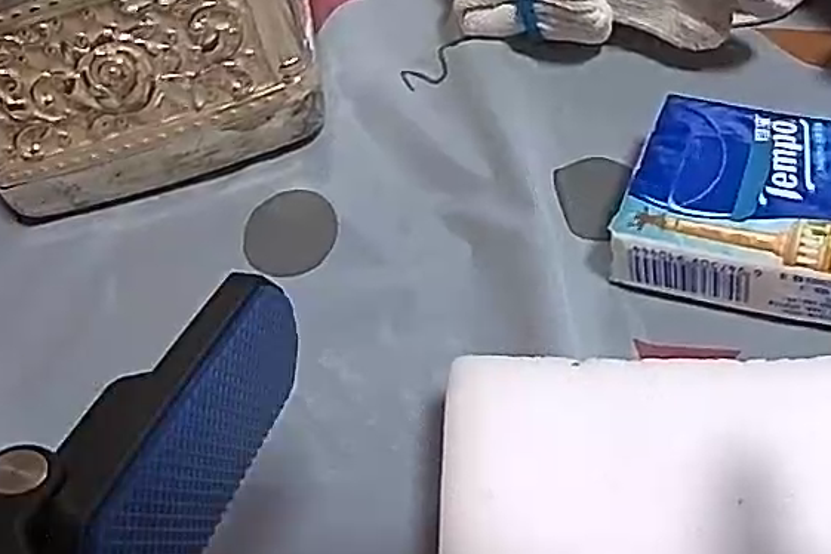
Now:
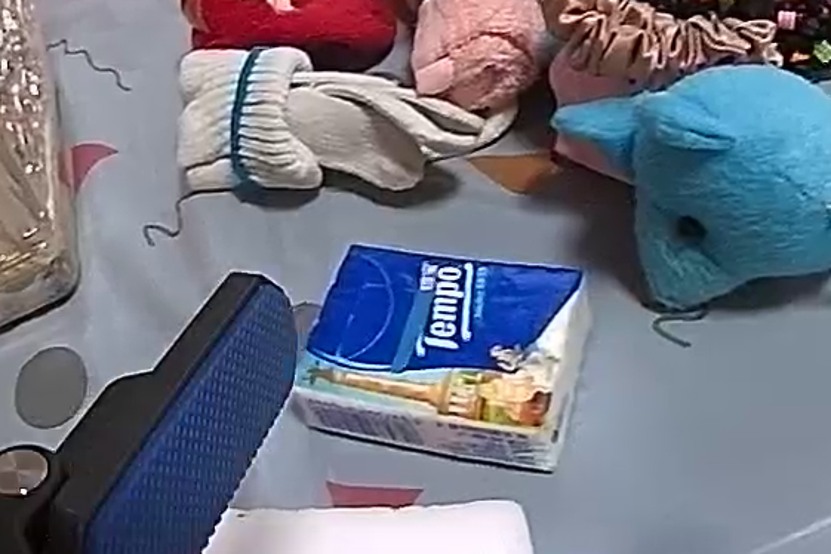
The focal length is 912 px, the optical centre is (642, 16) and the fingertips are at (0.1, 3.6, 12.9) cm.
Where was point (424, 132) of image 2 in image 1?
out of view
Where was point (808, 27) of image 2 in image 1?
out of view
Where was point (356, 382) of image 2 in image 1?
[691, 230]
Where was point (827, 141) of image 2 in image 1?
out of view
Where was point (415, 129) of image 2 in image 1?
out of view
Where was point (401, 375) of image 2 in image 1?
[743, 223]
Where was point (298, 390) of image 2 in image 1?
[620, 237]
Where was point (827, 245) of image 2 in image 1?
out of view
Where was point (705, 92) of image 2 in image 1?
out of view
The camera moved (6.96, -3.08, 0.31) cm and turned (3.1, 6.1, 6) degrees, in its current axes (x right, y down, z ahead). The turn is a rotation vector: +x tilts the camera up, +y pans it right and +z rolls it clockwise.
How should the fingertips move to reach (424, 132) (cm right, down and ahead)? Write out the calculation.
Match in image 1: out of view, so can't triangulate
Depth ≈ 27.4 cm
Right of the camera ≈ -6.7 cm
Down from the camera ≈ 3.6 cm
Offset = (right, down, depth) − fingertips = (-6.7, 3.6, 27.4) − (0.1, 3.6, 12.9) = (-6.8, 0.0, 14.5) cm
Between the fingers? no
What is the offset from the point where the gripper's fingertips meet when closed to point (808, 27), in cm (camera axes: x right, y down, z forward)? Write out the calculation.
Match in image 1: out of view, so can't triangulate
Depth ≈ 32.3 cm
Right of the camera = (x − centre x) × depth ÷ focal length = (808 − 642) × 32.3 ÷ 912 = 5.9 cm
Down from the camera = (y − centre y) × depth ÷ focal length = (27 − 16) × 32.3 ÷ 912 = 0.4 cm
Offset = (right, down, depth) − fingertips = (5.9, 0.4, 32.3) − (0.1, 3.6, 12.9) = (5.8, -3.2, 19.4) cm
Between the fingers? no
